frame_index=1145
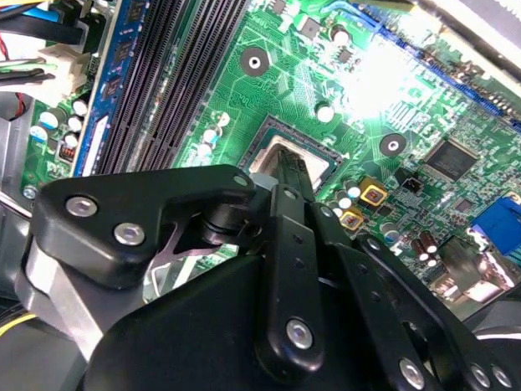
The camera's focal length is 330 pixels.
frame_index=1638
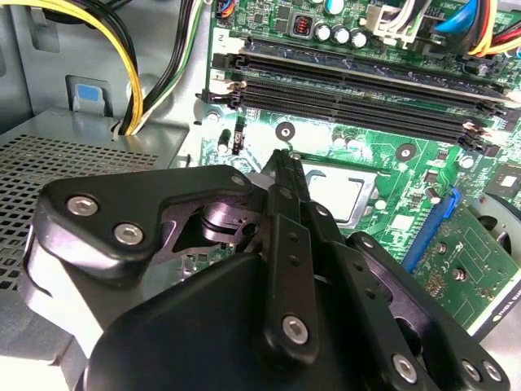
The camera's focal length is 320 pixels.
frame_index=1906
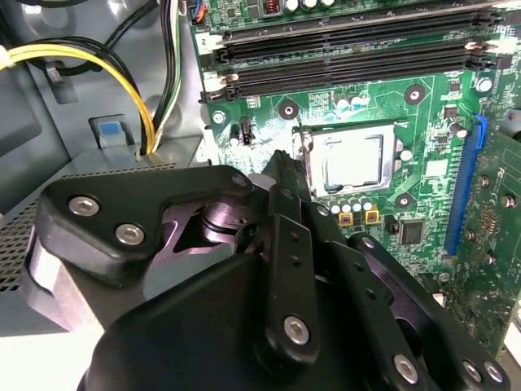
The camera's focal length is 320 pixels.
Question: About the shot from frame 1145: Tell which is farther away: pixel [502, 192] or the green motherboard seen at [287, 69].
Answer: pixel [502, 192]

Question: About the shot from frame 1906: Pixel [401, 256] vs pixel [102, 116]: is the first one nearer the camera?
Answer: No

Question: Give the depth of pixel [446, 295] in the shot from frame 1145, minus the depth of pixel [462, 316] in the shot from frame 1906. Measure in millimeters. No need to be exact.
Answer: -37

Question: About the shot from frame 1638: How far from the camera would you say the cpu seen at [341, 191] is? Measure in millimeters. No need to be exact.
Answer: 210

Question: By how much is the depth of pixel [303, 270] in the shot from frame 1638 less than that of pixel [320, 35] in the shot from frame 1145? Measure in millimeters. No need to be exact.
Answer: 51

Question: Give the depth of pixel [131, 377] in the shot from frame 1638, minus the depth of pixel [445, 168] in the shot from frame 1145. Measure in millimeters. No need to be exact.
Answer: -112

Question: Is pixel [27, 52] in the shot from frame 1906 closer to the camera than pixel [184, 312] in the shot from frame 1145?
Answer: No

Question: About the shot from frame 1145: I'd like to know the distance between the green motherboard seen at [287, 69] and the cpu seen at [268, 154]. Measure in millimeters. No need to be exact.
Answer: 39

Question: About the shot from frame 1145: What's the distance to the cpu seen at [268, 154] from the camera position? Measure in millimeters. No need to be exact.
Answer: 157

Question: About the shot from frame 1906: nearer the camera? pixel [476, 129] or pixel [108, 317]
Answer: pixel [108, 317]

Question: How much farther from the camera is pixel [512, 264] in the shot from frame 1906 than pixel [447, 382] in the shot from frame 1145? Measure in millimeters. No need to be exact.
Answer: 93

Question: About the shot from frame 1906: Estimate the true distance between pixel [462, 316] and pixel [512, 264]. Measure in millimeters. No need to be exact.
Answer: 81

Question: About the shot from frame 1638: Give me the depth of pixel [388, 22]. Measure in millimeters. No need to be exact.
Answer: 137

